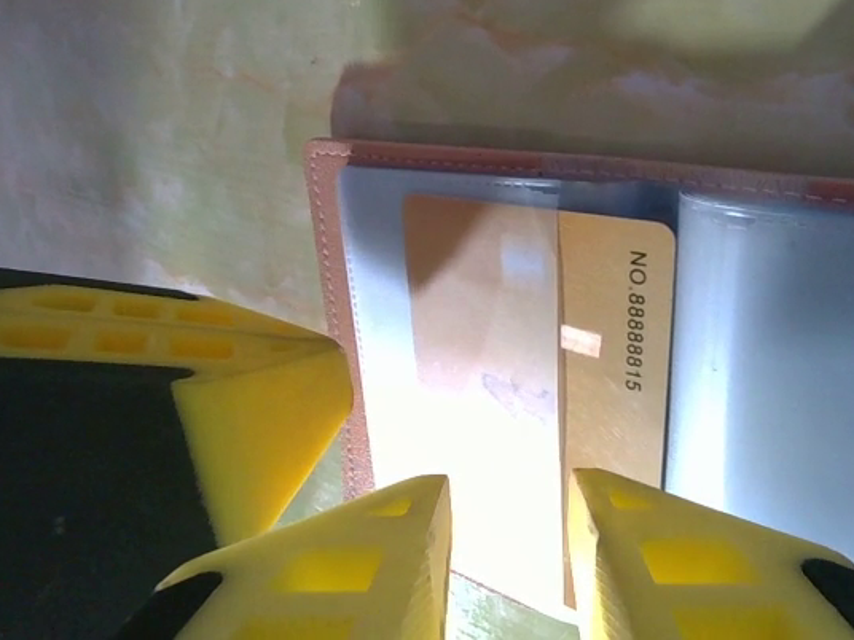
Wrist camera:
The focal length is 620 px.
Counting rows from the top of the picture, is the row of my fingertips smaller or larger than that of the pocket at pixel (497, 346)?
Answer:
larger
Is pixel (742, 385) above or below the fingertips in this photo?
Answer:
above
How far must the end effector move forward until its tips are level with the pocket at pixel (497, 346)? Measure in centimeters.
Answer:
3.4 centimeters
